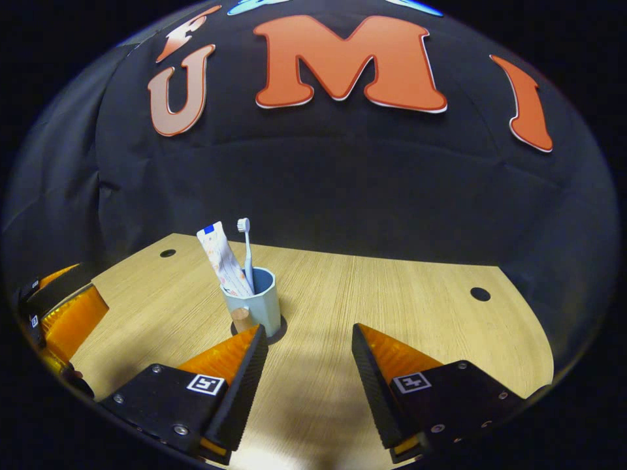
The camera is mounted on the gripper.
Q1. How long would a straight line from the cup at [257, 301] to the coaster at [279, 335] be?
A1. about 113 millimetres

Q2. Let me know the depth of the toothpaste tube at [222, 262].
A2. about 252 millimetres

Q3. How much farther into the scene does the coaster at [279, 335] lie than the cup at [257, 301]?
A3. about 61 millimetres

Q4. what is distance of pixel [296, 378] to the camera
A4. about 228 millimetres

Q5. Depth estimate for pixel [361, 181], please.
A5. about 404 millimetres

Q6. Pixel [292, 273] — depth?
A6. about 494 millimetres

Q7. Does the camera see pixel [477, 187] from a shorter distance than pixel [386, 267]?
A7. yes

